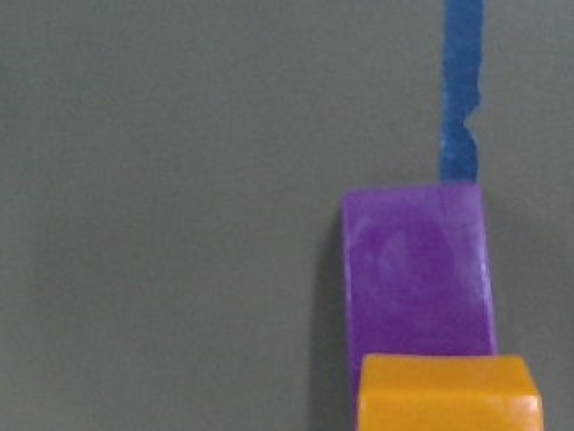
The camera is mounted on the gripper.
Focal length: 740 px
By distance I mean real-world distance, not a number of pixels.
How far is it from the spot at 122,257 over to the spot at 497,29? About 4.5 inches.
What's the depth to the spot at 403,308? About 6.7 inches.
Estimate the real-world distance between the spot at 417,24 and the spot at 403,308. About 2.8 inches.
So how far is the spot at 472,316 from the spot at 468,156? About 1.6 inches.
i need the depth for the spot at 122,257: About 7.9 inches.
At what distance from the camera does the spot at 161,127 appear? About 7.8 inches.
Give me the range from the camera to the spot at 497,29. About 7.1 inches.
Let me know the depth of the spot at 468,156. About 7.2 inches.
